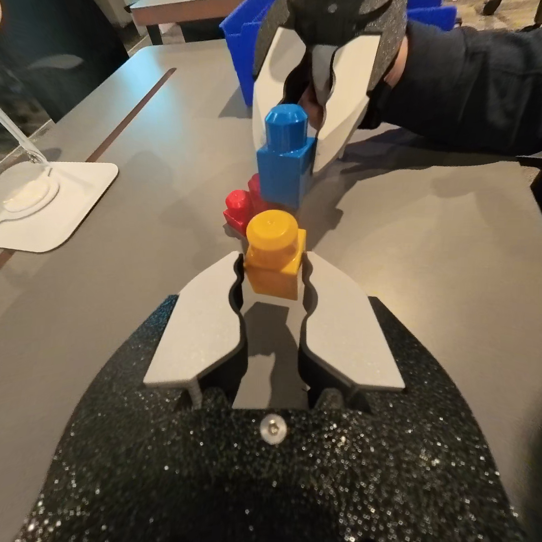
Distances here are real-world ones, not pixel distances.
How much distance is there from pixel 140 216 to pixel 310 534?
32.9 cm

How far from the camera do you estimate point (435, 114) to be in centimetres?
24.5

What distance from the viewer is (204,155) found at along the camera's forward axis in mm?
342

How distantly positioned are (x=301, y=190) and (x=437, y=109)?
0.206 metres

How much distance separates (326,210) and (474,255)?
145 millimetres

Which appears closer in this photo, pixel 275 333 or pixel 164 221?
pixel 275 333

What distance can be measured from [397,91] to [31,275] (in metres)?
0.453

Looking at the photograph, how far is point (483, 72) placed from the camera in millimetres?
221

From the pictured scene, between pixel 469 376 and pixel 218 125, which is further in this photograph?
pixel 218 125

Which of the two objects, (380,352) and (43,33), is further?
(43,33)

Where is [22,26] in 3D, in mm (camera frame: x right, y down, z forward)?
(-787, -773, 720)

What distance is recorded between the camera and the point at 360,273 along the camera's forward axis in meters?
0.216

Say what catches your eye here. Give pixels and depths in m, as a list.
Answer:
- tabletop (410, 264): 0.215 m

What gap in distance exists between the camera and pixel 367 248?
229mm

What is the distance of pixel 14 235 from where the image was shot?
299mm

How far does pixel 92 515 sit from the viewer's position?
38 millimetres

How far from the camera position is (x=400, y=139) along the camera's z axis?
0.303 metres

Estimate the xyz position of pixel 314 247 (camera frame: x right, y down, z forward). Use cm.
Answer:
(4.5, -2.4, 23.7)
